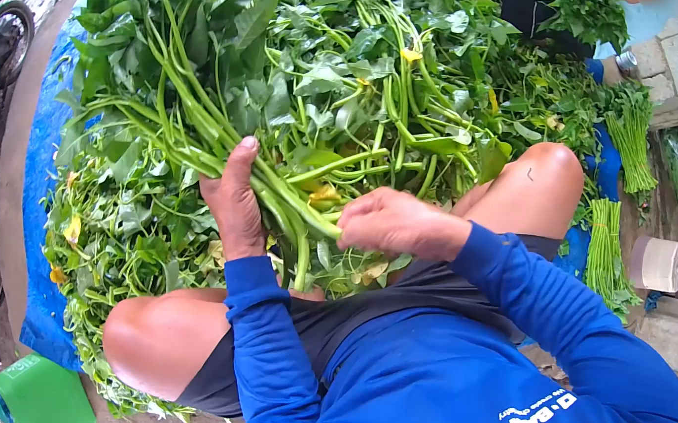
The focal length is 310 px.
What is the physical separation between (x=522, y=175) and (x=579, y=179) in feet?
0.34

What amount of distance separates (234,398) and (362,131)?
49.2 centimetres

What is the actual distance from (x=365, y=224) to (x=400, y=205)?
44 millimetres

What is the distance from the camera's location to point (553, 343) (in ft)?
0.87

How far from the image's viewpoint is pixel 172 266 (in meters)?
0.55

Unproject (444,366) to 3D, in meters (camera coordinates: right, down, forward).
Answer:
(0.101, 0.151, 0.256)

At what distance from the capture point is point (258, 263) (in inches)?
14.37

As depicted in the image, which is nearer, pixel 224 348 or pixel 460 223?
pixel 460 223

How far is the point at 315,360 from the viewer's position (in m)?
0.39

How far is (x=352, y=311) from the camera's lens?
428mm

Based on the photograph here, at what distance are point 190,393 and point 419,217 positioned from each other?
0.36 meters

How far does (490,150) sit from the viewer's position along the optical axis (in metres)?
0.42

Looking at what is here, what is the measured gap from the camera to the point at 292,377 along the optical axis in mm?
319

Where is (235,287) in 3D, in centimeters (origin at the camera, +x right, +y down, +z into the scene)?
(-12.5, 8.6, 33.8)

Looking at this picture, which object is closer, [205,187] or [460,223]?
[460,223]

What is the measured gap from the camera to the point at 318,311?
44.5cm

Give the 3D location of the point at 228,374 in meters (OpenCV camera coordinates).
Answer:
(-0.148, 0.200, 0.327)

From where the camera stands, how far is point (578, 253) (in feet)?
2.62

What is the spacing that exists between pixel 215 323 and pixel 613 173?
4.522 feet

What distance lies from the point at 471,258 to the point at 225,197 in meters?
0.29
